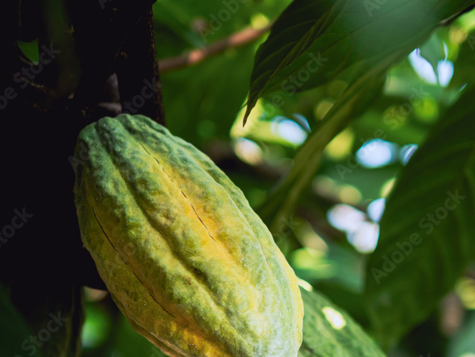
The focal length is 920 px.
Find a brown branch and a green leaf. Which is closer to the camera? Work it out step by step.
Brown branch: pixel (212, 48), depth ≈ 81.8 cm
Green leaf: pixel (440, 205), depth ≈ 70.1 cm
Comparison: 70.1 < 81.8
Answer: green leaf
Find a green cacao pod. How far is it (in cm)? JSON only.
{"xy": [186, 251], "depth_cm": 38.8}
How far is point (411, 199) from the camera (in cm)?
68.9
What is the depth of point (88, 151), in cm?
41.1
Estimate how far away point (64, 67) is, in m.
0.44
